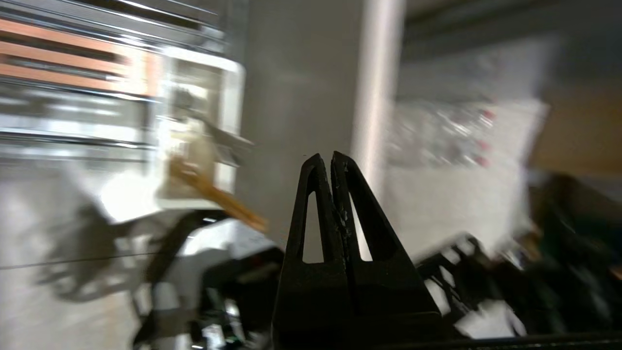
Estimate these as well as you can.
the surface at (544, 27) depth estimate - 19 inches.
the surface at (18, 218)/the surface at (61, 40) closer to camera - The surface at (61, 40).
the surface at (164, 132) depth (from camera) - 14 inches.
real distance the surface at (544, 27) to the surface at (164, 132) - 23 inches.
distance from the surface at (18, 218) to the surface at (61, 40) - 28 inches.
